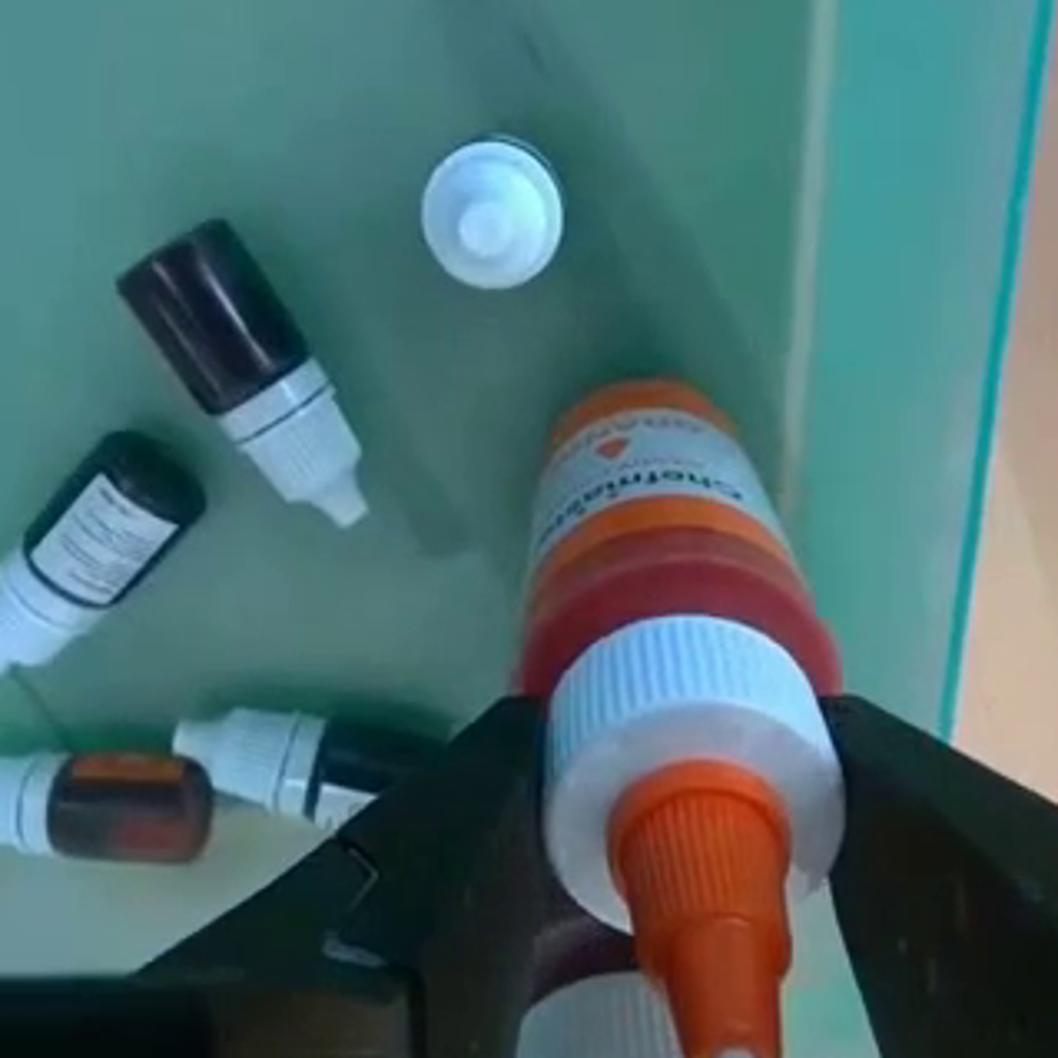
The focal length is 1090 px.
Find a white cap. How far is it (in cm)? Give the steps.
Position in the image: (489, 207)
Opposite edges: (492, 140), (492, 286)
Size in the image = 286 - 140 = 146 px
Physical size ≈ 1.8 cm
Depth = focal length * physical size / size in the image = 1090 * 1.8 / 146 = 13.4 cm
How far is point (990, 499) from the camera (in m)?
0.189
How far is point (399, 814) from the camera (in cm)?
7.9
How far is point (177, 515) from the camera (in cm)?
16.9
